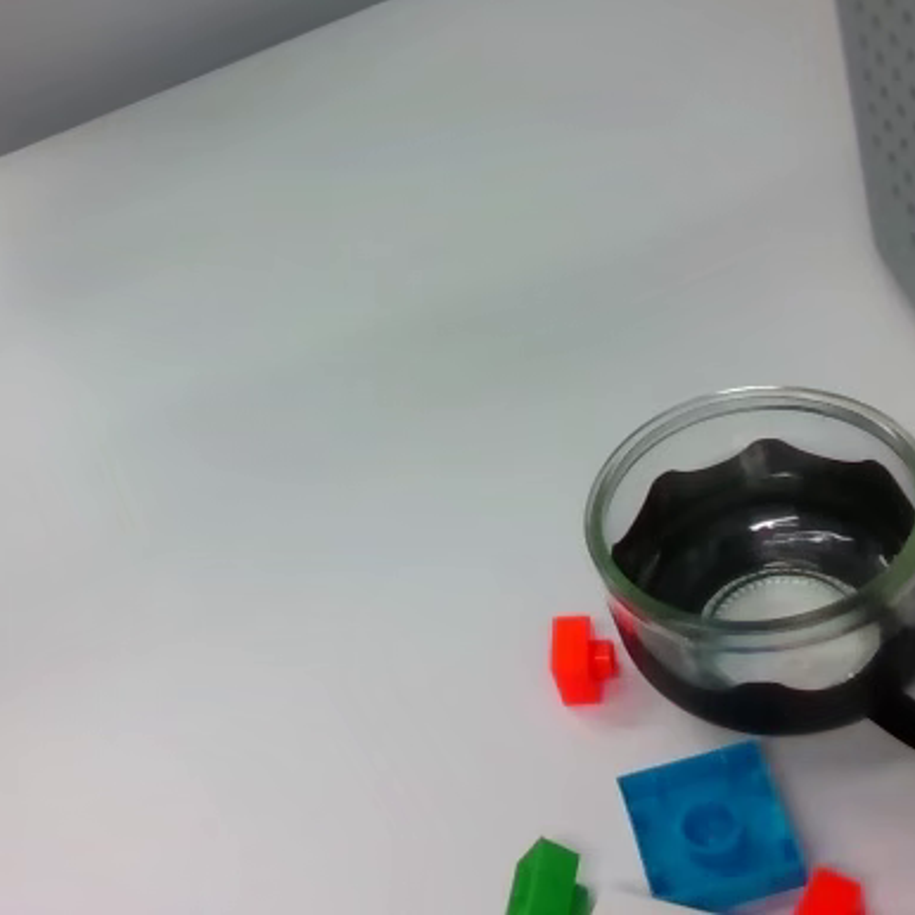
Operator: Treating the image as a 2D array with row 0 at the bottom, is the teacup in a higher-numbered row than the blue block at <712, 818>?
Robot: yes
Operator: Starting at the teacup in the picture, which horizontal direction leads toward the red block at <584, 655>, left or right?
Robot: left
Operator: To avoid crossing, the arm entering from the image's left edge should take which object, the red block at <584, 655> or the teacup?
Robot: the red block
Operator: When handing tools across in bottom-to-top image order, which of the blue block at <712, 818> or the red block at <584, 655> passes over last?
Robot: the red block
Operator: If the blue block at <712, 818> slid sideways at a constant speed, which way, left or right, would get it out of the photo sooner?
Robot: right
